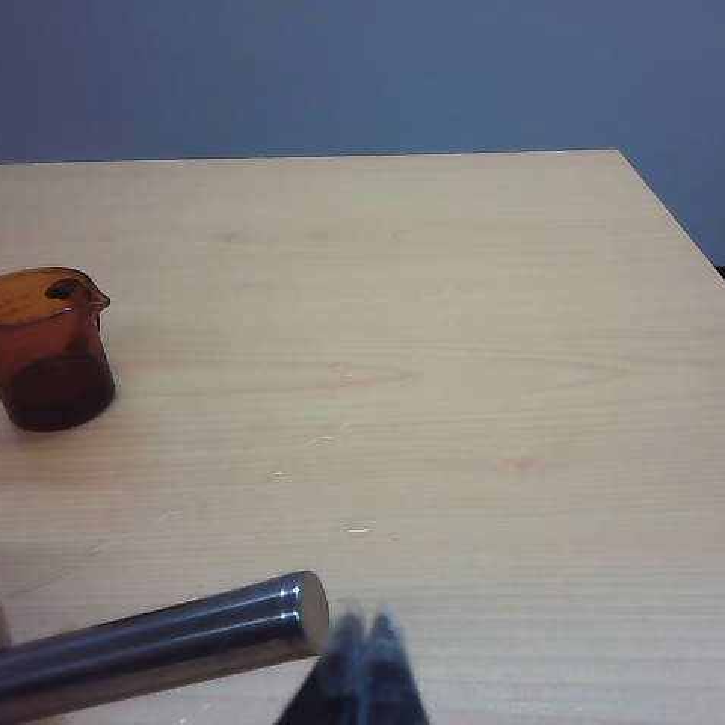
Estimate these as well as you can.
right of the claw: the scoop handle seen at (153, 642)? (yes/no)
No
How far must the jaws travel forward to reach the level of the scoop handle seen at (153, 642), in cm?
3.7 centimeters
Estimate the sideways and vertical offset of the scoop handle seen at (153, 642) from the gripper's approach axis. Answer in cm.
5.5 centimeters left and 5.5 centimeters down
